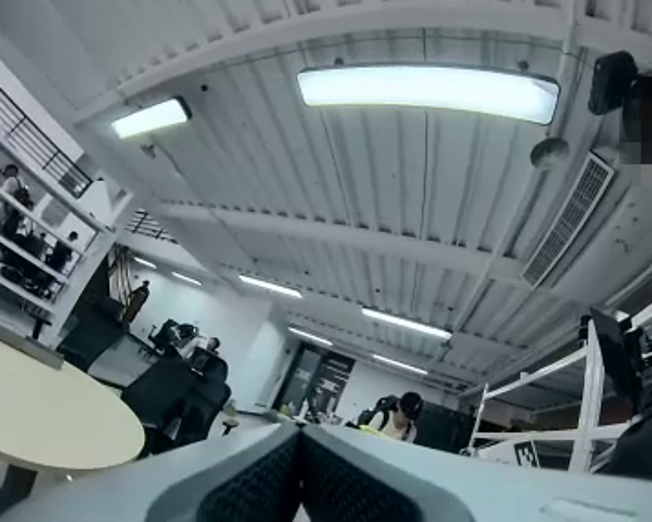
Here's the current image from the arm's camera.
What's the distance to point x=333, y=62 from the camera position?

1.52 m.

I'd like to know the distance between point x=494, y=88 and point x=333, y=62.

0.96 m.

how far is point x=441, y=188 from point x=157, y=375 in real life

2.48 m.

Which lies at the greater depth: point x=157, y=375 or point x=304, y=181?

Point x=304, y=181.

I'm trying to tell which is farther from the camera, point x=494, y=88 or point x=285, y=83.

Point x=285, y=83.

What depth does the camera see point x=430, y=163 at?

1.90 m.

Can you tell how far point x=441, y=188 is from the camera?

2.05 m.

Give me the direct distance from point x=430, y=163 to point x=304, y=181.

1.18 m.

